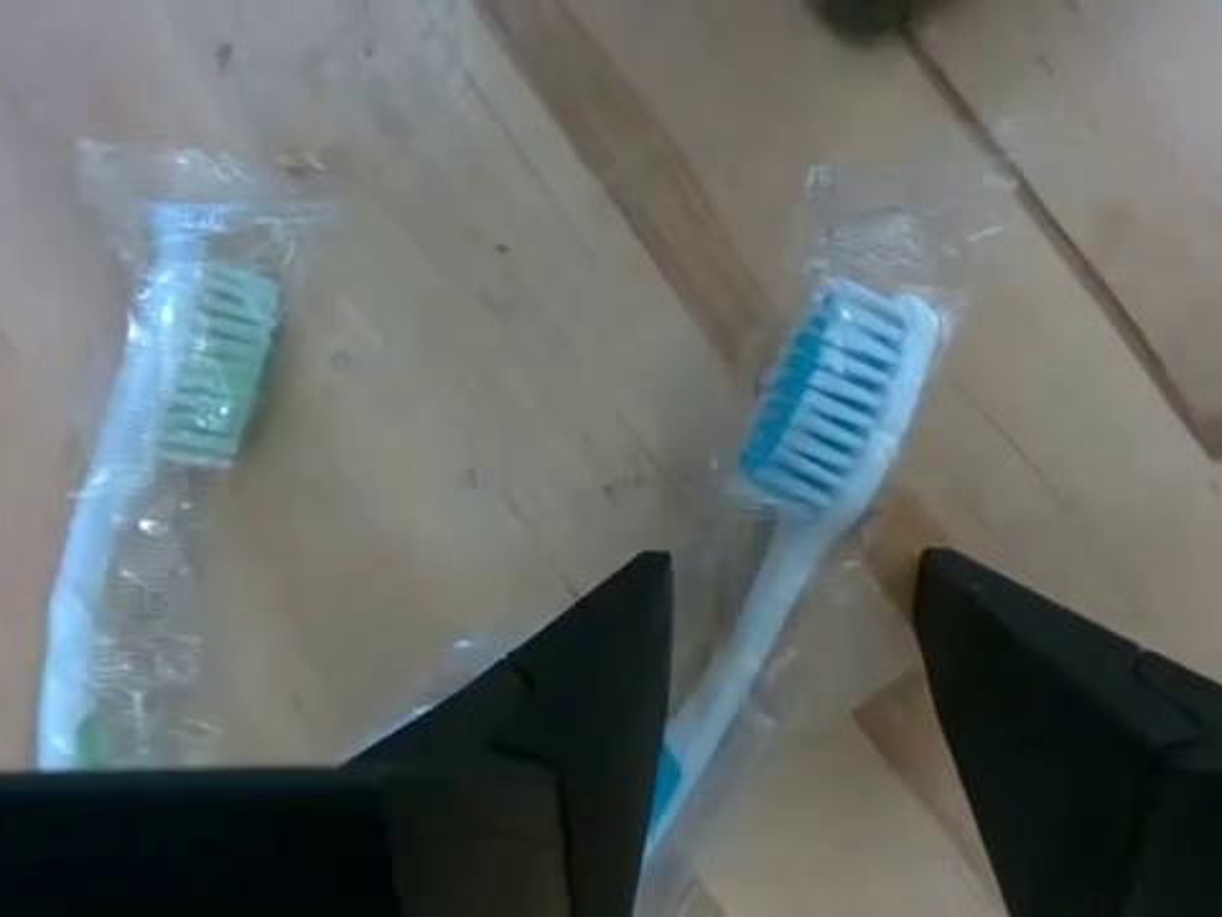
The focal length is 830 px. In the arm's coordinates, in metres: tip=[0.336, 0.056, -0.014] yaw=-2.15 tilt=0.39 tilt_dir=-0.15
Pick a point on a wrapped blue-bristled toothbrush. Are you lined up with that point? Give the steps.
Wrapped blue-bristled toothbrush: at (800, 485)
Where the gripper would land: (816, 588)
Offset right in the image ≈ -0.002 m
Offset up in the image ≈ 0.014 m
Image right, in the arm's axes = (cos(yaw), sin(yaw)) = (cos(-2.15), sin(-2.15)) = (-0.547, -0.837)
Image up, in the arm's axes = (-sin(yaw), cos(yaw)) = (0.837, -0.547)
Move = offset right × image right + offset up × image up = -0.002 × (-0.547, -0.837) + 0.014 × (0.837, -0.547) = (0.013, -0.006) m
Goal = tip + move = (0.336, 0.056) + (0.013, -0.006) = (0.349, 0.050) m
Length of the move = √(0.013² + (-0.006)²) = 0.014 m
Lined up (within 0.02 m)? 0.014 < 0.02, so yes
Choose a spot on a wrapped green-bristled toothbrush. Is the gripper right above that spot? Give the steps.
Wrapped green-bristled toothbrush: at (166, 497)
Where the gripper would land: (816, 588)
Offset right in the image ≈ -0.097 m
Offset up in the image ≈ 0.011 m
Image right, in the arm's axes = (cos(yaw), sin(yaw)) = (cos(-2.15), sin(-2.15)) = (-0.547, -0.837)
Image up, in the arm's axes = (-sin(yaw), cos(yaw)) = (0.837, -0.547)
Move = offset right × image right + offset up × image up = -0.097 × (-0.547, -0.837) + 0.011 × (0.837, -0.547) = (0.062, 0.075) m
Goal = tip + move = (0.336, 0.056) + (0.062, 0.075) = (0.398, 0.131) m
Length of the move = √(0.062² + 0.075²) = 0.097 m
Lined up (within 0.02 m)? 0.097 ≥ 0.02, so no
